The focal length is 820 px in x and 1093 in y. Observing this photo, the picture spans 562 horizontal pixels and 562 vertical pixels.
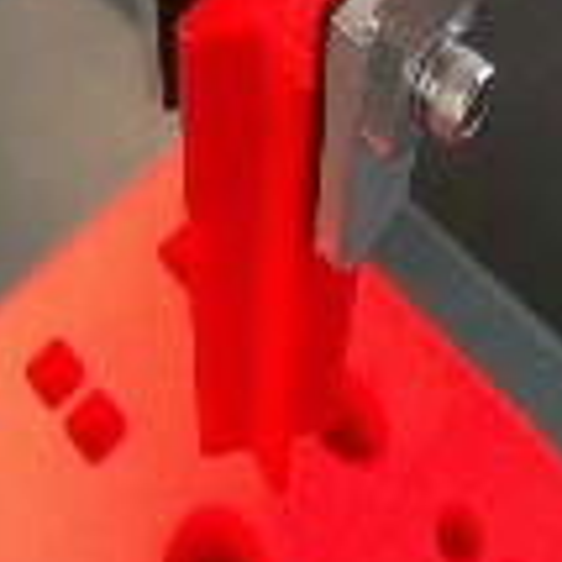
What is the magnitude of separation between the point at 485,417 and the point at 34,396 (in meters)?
0.174

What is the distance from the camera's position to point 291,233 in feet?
0.458

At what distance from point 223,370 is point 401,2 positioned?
0.272 feet

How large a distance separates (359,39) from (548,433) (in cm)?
30.1

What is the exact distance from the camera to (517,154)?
1.232 ft

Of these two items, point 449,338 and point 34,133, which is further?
point 34,133

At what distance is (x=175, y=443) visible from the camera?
0.994 feet

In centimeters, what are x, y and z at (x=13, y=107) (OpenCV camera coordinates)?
(-14.7, -7.1, 44.3)

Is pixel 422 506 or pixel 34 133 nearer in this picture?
pixel 422 506

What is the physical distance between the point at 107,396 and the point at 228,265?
171 mm

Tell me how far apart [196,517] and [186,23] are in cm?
19.3

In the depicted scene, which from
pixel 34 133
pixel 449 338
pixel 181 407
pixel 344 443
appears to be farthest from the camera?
pixel 34 133

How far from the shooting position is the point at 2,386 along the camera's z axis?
1.010ft

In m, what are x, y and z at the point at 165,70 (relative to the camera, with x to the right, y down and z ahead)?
(-0.021, -0.028, 0.145)

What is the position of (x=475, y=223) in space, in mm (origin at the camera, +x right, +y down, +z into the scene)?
(95, -21, 409)

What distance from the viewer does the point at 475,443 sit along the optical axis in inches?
12.42

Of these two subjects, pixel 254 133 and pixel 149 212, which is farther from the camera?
pixel 149 212

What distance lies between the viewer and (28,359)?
0.314 m

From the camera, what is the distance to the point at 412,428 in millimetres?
316

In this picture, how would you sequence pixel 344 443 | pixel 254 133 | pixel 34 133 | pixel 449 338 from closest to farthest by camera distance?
pixel 254 133 < pixel 344 443 < pixel 449 338 < pixel 34 133

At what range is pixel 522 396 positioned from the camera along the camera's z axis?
38.5 centimetres

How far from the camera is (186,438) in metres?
0.305

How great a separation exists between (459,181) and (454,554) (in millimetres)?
147
